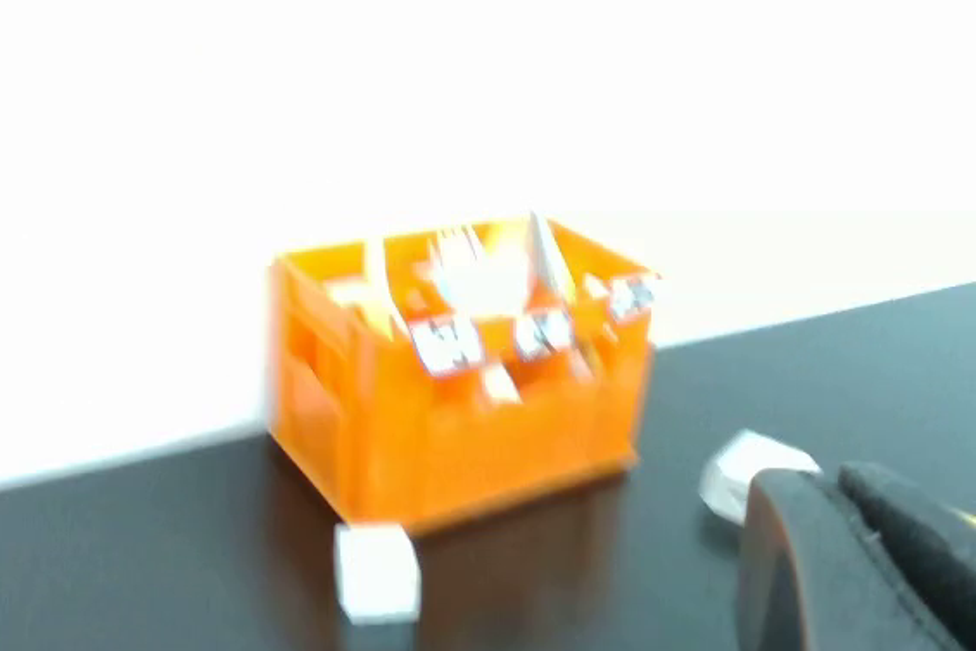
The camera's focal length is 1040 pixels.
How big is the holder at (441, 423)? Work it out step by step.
Real span: about 23.3 cm
Edges: (272, 376), (646, 376)
Span in the image = 646 - 272 = 374 px
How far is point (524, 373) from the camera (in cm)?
62.5
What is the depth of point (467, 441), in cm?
59.1
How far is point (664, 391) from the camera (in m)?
0.77
